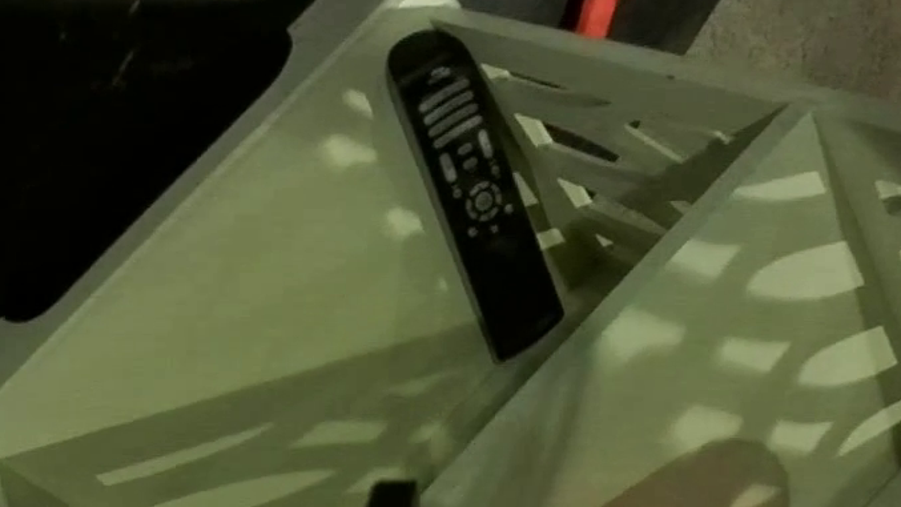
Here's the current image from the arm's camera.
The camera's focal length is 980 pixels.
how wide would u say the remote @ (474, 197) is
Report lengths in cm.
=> approximately 5.5 cm
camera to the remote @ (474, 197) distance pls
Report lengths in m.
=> approximately 0.640 m
